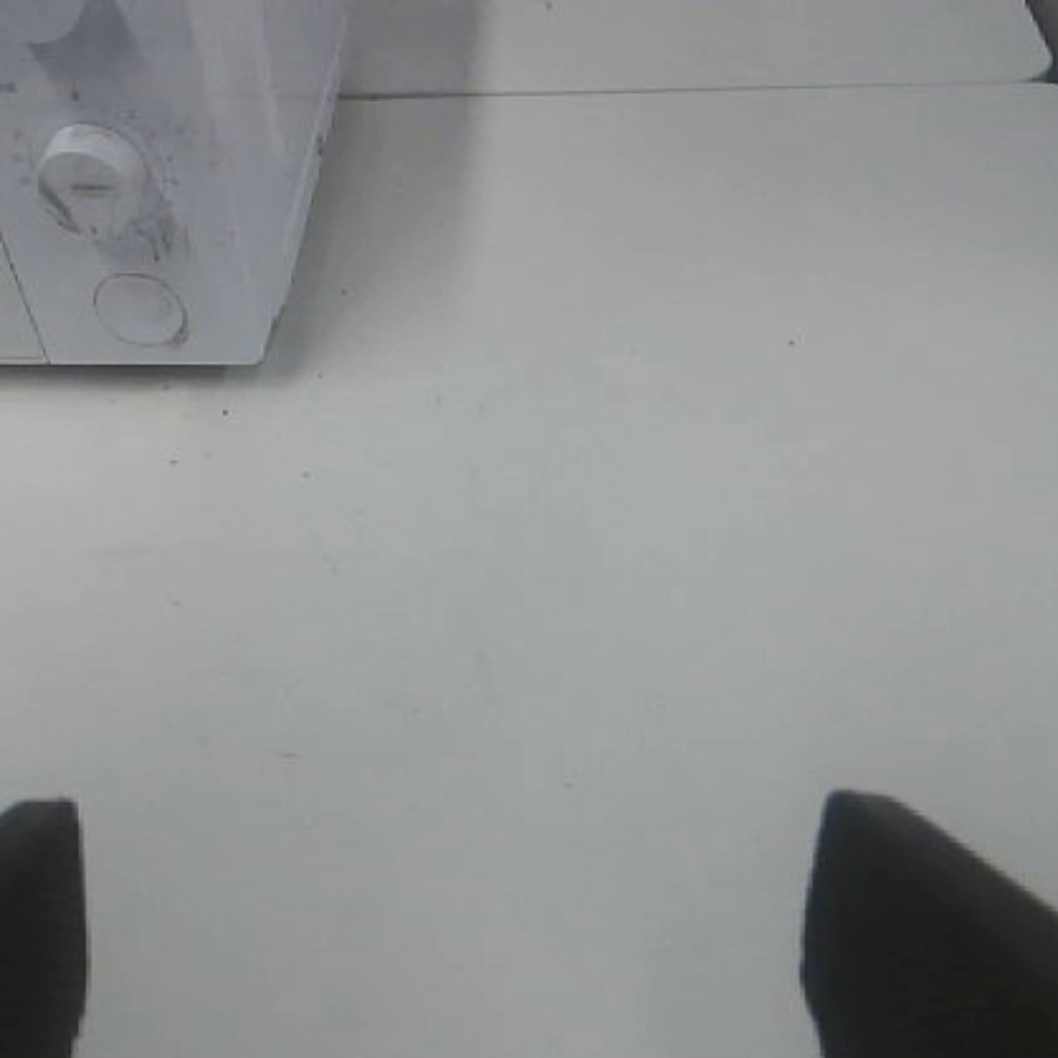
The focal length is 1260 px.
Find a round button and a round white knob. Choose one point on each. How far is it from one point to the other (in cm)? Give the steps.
Round button: at (135, 304), depth ≈ 50.9 cm
Round white knob: at (97, 188), depth ≈ 45.1 cm
Difference across the image ≈ 3.0 cm
Depth difference = 50.9 - 45.1 = 5.8 cm
Distance = √(difference across the image² + depth difference²) = √(3.0² + 5.8²) = 6.5 cm
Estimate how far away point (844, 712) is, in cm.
41.4
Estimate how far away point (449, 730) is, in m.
0.42
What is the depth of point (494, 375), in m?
0.54
